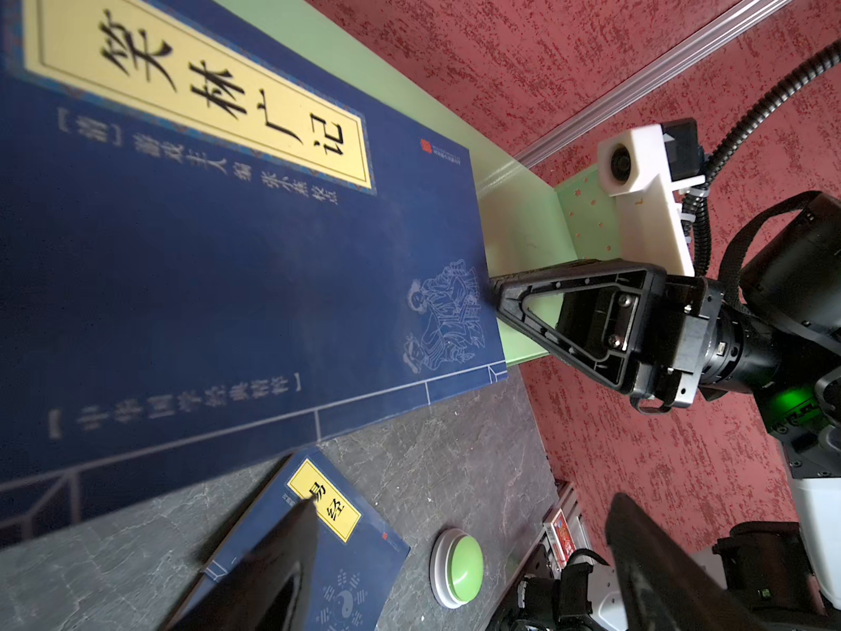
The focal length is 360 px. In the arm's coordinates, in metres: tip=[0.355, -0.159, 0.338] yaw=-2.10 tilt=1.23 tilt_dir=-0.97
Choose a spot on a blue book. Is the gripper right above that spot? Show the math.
Blue book: at (227, 274)
Going straight down, the gripper lands at: (136, 536)
Offset right in the image ≈ -0.064 m (as if seen from straight overhead; perspective puts the point's pixel right of the landing spot)
Offset up in the image ≈ 0.053 m
Image right, in the arm's axes = (cos(yaw), sin(yaw)) = (cos(-2.10), sin(-2.10)) = (-0.505, -0.863)
Image up, in the arm's axes = (-sin(yaw), cos(yaw)) = (0.863, -0.505)
Move = offset right × image right + offset up × image up = -0.064 × (-0.505, -0.863) + 0.053 × (0.863, -0.505) = (0.078, 0.028) m
New position = tip + move = (0.355, -0.159) + (0.078, 0.028) = (0.433, -0.131) m
Distance to move = √(0.078² + 0.028²) = 0.083 m
Lined up (within 0.02 m)? 0.083 ≥ 0.02, so no
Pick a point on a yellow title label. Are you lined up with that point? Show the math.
Yellow title label: at (115, 49)
Going straight down, the gripper lands at: (136, 536)
Offset right in the image ≈ -0.106 m
Offset up in the image ≈ 0.093 m
Image right, in the arm's axes = (cos(yaw), sin(yaw)) = (cos(-2.10), sin(-2.10)) = (-0.505, -0.863)
Image up, in the arm's axes = (-sin(yaw), cos(yaw)) = (0.863, -0.505)
Move = offset right × image right + offset up × image up = -0.106 × (-0.505, -0.863) + 0.093 × (0.863, -0.505) = (0.134, 0.045) m
New position = tip + move = (0.355, -0.159) + (0.134, 0.045) = (0.489, -0.114) m
Distance to move = √(0.134² + 0.045²) = 0.141 m
Lined up (within 0.02 m)? 0.141 ≥ 0.02, so no
